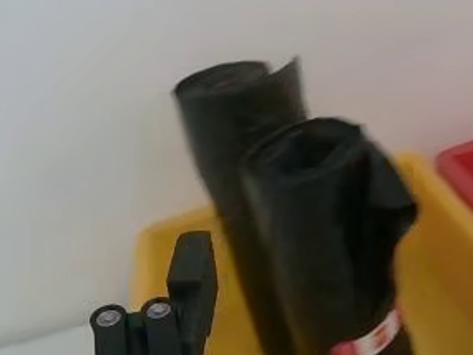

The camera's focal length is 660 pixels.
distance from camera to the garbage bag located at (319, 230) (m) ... 0.208
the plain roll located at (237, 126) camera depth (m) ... 0.305
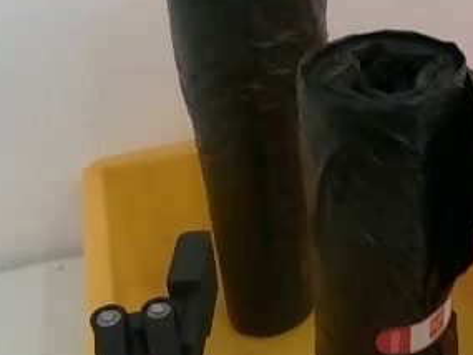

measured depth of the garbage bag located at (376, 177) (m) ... 0.150
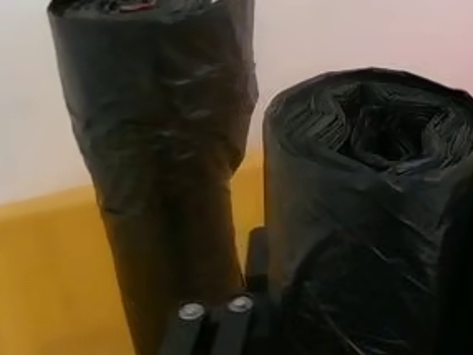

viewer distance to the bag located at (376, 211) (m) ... 0.112
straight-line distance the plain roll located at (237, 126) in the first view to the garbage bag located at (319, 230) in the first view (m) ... 0.108
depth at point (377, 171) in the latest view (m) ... 0.111
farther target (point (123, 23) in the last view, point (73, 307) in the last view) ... point (73, 307) in the last view
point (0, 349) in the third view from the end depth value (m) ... 0.460
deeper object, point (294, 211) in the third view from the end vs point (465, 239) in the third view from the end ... point (465, 239) in the third view from the end
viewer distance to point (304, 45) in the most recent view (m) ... 0.324
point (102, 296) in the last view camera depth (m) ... 0.322
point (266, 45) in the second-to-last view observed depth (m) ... 0.240
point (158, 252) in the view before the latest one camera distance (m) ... 0.369
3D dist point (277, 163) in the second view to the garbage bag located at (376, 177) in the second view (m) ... 0.116
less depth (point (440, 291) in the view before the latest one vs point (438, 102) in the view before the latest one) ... point (438, 102) in the view before the latest one
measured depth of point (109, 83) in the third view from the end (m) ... 0.389
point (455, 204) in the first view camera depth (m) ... 0.349
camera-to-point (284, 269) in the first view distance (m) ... 0.225
